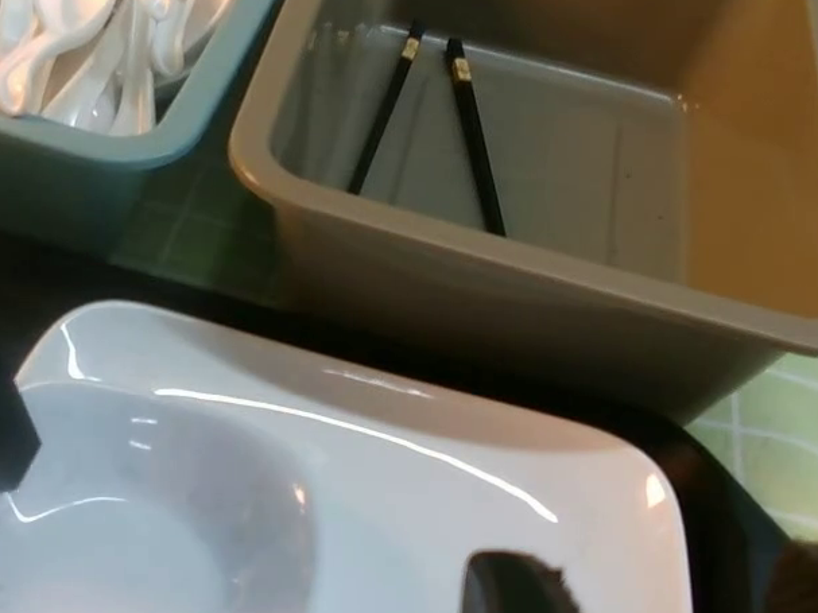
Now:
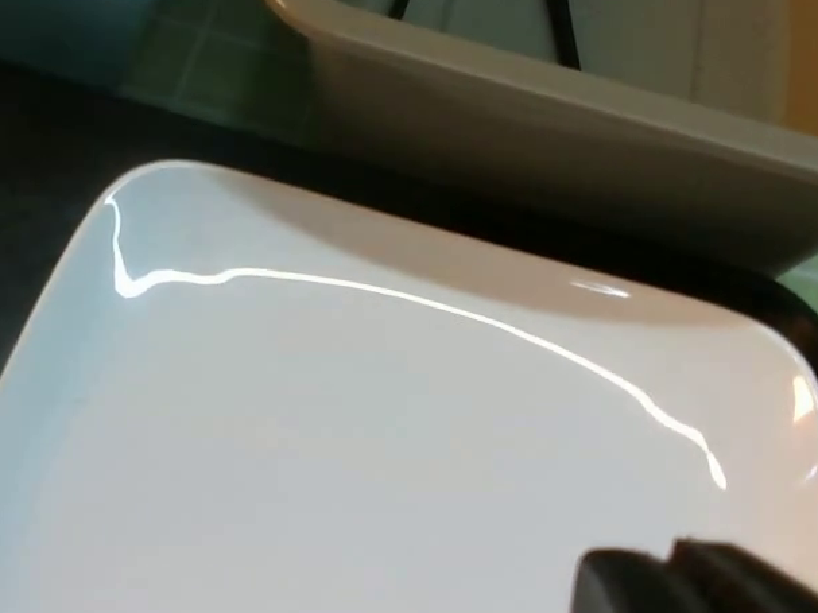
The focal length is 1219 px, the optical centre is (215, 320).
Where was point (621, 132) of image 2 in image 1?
[538, 287]
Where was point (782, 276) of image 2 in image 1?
[690, 424]
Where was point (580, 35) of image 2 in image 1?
[509, 222]
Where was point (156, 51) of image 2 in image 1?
[141, 228]
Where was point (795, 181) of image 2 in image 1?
[687, 330]
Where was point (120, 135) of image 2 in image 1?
[109, 295]
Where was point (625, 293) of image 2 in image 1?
[552, 432]
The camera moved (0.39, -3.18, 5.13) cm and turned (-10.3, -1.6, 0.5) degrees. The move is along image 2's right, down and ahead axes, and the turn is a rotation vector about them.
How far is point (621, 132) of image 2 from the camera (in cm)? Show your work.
Same point in image 1: (538, 287)
Lens distortion: small
Corrected for the turn = (538, 287) rotated by (10.3, 1.6, -0.5) degrees = (581, 60)
Disparity in y = 60 - 132 = -72 px
Pixels from centre = 60 - 320 = -260 px
Depth = (focal length * move down - pixels from centre * move ahead) / disparity = (1219 * (-3.18) - (-260) * 5.13) / (-72) = (-3876.42 - (-1333.8)) / (-72) = -2542.62 / (-72) = 35.3 cm
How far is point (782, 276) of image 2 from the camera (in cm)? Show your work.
Same point in image 1: (690, 424)
Lens distortion: small
Corrected for the turn = (690, 424) rotated by (10.3, 1.6, -0.5) degrees = (730, 200)
Disparity in y = 200 - 276 = -76 px
Pixels from centre = 200 - 320 = -120 px
Depth = (focal length * move down - pixels from centre * move ahead) / disparity = (1219 * (-3.18) - (-120) * 5.13) / (-76) = (-3876.42 - (-615.6)) / (-76) = -3260.82 / (-76) = 42.9 cm
